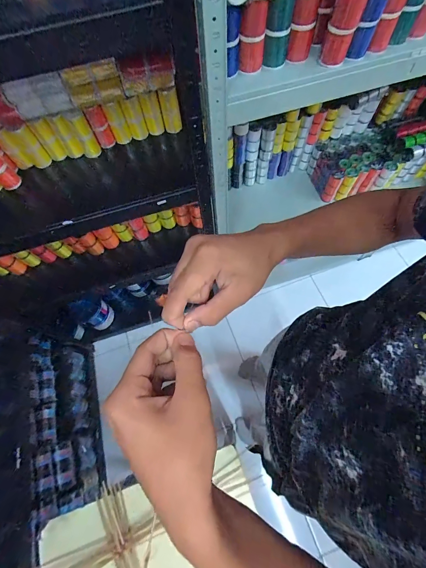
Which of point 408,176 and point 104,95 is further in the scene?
point 408,176

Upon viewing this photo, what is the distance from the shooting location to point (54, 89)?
1.758 feet

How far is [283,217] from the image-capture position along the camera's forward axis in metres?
1.184

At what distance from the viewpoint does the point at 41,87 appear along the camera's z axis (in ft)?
1.730

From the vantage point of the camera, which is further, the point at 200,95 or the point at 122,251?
the point at 122,251

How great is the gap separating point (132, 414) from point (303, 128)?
3.153 ft

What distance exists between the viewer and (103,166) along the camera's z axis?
73.1 cm

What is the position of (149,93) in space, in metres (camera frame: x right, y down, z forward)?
(-0.140, -0.425, 0.593)

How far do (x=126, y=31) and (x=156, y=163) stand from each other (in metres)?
0.329

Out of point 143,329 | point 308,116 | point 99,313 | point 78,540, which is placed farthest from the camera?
point 143,329

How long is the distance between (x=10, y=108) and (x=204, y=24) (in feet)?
1.468

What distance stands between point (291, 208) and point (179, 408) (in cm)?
107.4

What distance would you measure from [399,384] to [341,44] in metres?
0.531

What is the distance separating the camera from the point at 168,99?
23.92 inches

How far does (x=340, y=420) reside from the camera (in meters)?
0.296

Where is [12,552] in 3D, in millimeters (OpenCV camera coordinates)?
(-489, 647, 737)

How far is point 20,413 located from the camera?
3.006 ft

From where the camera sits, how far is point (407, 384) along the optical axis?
0.232 meters

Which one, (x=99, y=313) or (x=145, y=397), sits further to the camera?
(x=99, y=313)

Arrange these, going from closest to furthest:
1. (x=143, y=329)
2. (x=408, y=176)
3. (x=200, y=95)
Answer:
(x=200, y=95), (x=408, y=176), (x=143, y=329)

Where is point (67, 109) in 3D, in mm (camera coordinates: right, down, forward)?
(-313, -378, 582)

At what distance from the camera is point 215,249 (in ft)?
0.835

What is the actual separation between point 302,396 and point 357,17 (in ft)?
1.837
